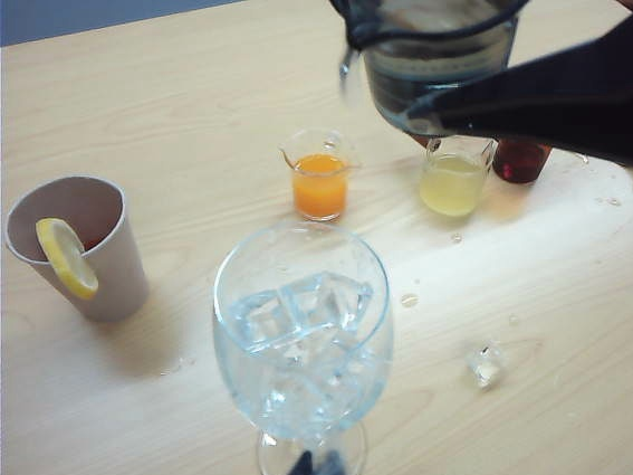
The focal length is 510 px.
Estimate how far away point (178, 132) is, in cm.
52.4
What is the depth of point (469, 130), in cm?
16.2
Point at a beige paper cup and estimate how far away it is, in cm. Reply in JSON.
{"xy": [90, 203], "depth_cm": 36.6}
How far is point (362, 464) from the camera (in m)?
0.34
